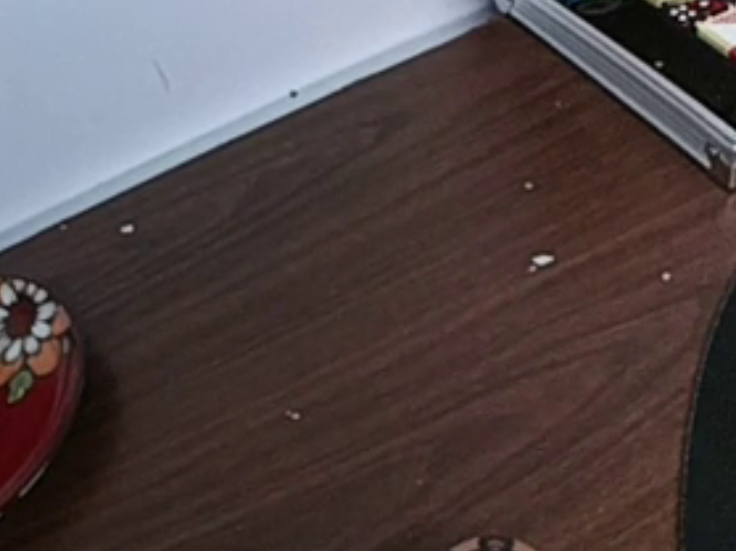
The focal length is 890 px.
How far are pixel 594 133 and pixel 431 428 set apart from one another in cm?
18.5

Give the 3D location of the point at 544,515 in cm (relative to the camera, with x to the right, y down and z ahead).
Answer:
(6.4, 8.6, 30.8)

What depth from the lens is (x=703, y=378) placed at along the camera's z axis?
1.079 feet

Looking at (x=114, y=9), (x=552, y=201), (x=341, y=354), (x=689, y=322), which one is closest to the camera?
(x=689, y=322)

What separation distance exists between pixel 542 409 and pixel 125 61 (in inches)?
11.47

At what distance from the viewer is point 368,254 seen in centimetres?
41.0

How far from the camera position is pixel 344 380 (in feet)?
1.195

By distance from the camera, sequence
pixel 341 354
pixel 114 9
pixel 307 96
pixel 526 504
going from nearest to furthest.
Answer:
pixel 526 504 < pixel 341 354 < pixel 114 9 < pixel 307 96

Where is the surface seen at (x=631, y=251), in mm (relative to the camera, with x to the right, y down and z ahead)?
(116, -10, 381)

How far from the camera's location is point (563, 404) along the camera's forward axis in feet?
1.104

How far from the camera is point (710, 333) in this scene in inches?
13.48

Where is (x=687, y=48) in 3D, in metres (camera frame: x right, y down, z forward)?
(0.168, -0.116, 0.434)

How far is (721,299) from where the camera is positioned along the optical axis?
0.354 metres

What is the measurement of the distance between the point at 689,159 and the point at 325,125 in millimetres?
194

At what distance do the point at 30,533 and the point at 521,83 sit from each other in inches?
13.22

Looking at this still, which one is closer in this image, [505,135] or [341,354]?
[341,354]

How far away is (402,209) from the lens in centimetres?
42.5

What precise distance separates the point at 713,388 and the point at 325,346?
0.530 ft

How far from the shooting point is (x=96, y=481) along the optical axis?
0.351 metres

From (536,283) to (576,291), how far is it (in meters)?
0.018

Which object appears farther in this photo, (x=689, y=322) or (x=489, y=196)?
(x=489, y=196)

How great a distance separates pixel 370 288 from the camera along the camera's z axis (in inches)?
15.59
